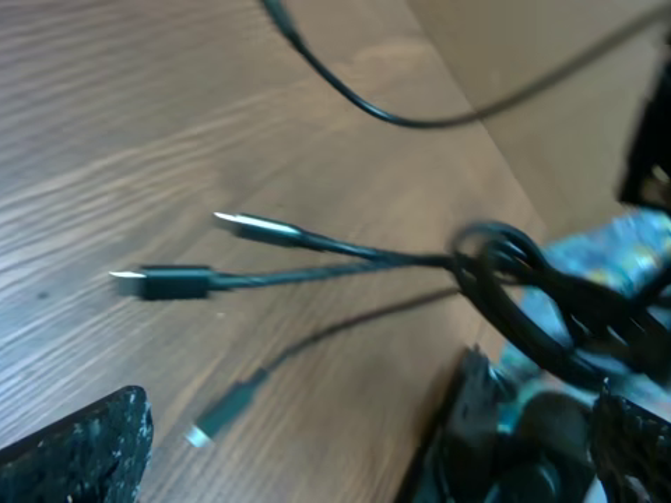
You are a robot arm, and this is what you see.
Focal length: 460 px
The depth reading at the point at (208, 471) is 12.4in.
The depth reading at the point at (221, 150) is 16.1in.
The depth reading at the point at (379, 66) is 24.6in.
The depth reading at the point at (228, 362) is 13.7in.
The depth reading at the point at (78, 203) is 12.7in.
